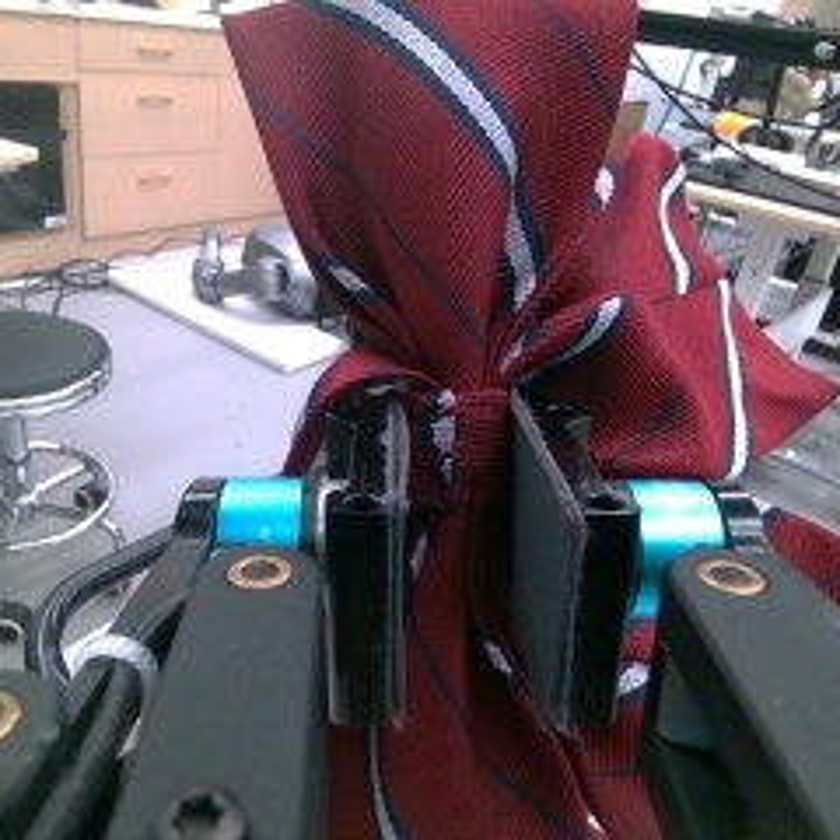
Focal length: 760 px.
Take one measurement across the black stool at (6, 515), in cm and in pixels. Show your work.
Actual span ≈ 52.4 cm
Edge pixels: (0, 312), (11, 637)
Apparent span = √((11 − 0)² + (637 − 312)²) = 325 px
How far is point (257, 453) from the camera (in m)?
1.78
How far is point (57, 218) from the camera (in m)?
2.58
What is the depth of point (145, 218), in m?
2.82
